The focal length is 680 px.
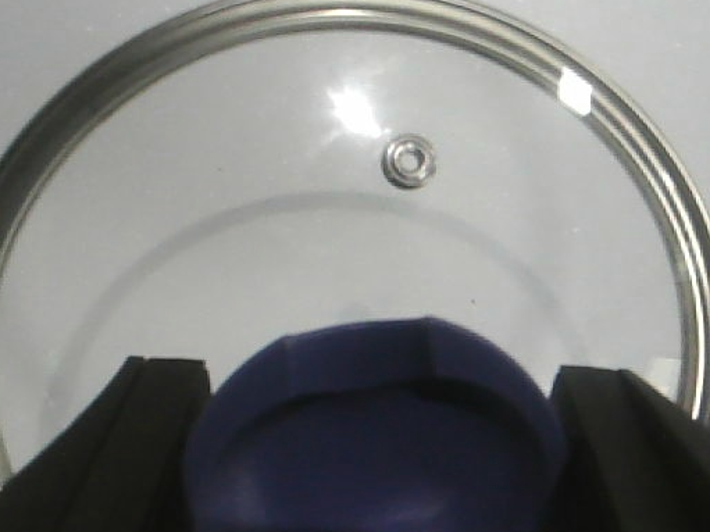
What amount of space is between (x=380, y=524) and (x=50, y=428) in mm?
150

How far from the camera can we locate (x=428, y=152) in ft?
0.669

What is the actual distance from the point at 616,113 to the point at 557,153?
36mm

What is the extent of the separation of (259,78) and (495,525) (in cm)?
14.8

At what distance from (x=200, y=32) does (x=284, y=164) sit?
0.048 meters

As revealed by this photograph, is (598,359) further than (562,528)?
Yes

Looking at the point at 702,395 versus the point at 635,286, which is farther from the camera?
the point at 635,286

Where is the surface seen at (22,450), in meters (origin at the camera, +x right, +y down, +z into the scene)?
(-0.098, 0.055, 0.207)

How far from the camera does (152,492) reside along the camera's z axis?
0.081 m

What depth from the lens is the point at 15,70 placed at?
19.7 cm

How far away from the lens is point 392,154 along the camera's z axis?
204 mm

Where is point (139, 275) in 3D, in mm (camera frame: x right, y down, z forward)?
(-63, 3, 204)

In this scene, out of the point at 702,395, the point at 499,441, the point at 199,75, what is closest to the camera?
the point at 499,441

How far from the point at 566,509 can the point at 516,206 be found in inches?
4.97

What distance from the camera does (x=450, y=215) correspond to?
8.11 inches

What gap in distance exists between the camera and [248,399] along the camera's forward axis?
0.295ft

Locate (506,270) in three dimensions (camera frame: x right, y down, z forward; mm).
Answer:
(47, 1, 208)

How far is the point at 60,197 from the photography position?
0.201 metres

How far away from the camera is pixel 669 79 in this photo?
20.5cm

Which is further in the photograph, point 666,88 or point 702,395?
point 666,88

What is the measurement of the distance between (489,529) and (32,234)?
163 millimetres

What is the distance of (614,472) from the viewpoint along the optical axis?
8.6cm

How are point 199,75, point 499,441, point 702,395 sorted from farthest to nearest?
point 199,75 > point 702,395 > point 499,441
